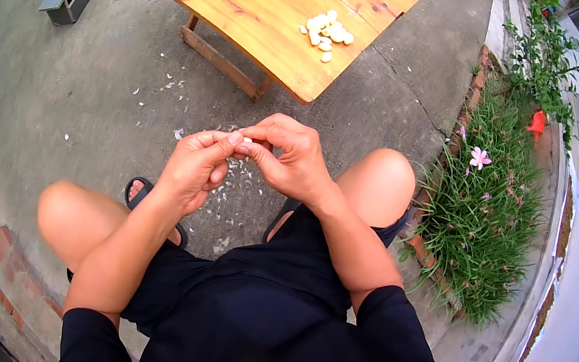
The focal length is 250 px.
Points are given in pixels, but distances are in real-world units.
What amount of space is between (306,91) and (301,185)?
0.13m

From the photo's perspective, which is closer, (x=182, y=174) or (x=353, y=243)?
(x=182, y=174)

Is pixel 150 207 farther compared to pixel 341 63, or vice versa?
pixel 341 63

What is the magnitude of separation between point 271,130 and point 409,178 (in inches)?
11.49

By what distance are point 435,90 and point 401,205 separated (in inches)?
38.02

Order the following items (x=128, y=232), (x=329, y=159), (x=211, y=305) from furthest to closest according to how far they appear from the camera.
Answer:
(x=329, y=159)
(x=211, y=305)
(x=128, y=232)

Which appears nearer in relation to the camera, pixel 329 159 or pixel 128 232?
pixel 128 232

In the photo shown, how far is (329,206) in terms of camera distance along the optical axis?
0.33m

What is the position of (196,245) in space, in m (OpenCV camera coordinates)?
(-0.300, 0.215, 0.751)

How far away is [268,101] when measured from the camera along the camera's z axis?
831 millimetres

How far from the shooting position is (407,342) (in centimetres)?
25.5

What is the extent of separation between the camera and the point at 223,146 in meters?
0.31

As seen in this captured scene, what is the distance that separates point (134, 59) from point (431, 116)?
4.262 feet

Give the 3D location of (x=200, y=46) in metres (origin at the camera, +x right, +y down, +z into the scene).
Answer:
(-0.300, -0.470, 0.731)

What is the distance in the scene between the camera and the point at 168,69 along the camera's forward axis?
73.8 centimetres

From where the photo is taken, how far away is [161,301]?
368mm

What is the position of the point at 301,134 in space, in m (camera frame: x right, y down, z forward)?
(0.015, -0.056, 0.299)

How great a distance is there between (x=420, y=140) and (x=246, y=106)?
768mm

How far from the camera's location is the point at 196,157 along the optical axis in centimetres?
29.0

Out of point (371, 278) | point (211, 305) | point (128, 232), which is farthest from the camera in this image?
point (371, 278)

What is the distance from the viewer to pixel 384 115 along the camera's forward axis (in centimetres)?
95.1

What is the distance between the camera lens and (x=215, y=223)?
771mm

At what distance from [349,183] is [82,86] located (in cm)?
96.3
